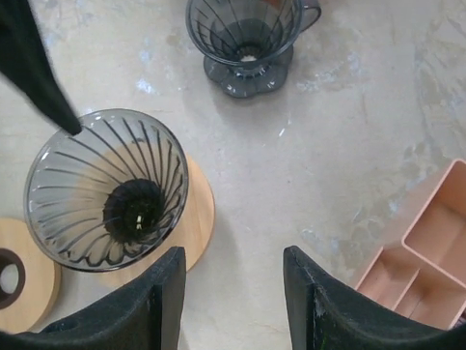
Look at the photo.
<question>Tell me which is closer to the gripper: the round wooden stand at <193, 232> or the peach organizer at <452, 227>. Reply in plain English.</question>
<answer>The closer one is the round wooden stand.</answer>
